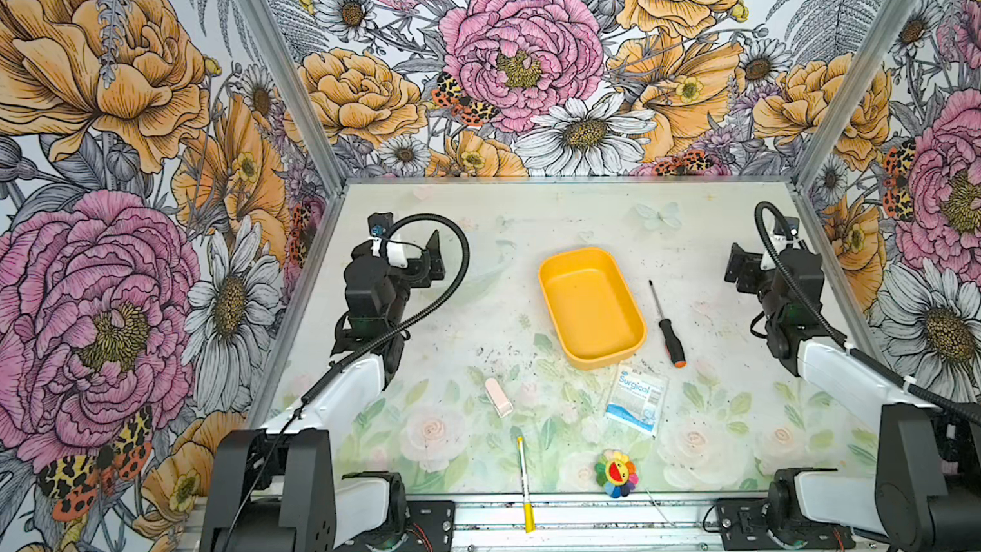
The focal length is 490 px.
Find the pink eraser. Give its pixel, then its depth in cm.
(498, 398), 85.7 cm
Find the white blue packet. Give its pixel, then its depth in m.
(637, 399), 0.878 m
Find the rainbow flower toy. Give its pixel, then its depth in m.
(614, 471), 0.795 m
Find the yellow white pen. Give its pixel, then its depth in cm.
(529, 512), 76.6 cm
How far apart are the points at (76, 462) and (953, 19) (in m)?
1.40
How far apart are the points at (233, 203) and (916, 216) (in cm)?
124.2
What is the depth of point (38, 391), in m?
0.54
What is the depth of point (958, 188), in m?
0.81
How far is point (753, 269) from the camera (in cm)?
81.4
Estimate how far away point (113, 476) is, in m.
0.63
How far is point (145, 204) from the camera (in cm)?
68.4
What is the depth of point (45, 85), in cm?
54.9
